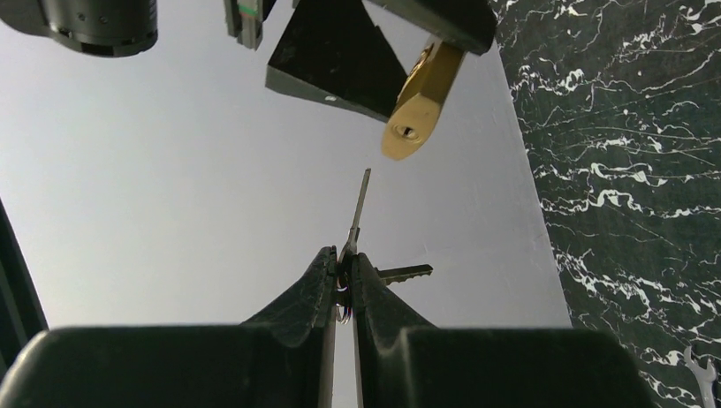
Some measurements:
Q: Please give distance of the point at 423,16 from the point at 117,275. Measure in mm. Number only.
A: 759
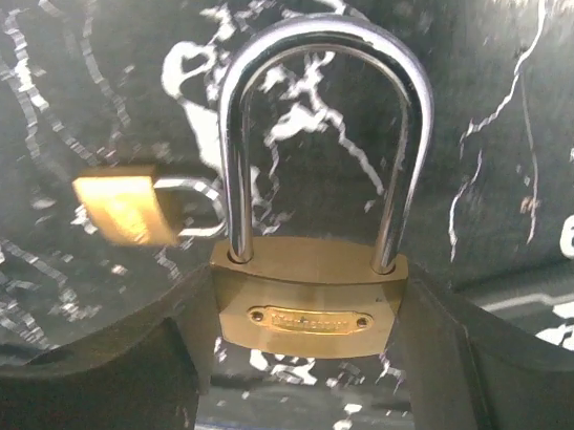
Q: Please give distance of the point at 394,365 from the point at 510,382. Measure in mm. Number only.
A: 232
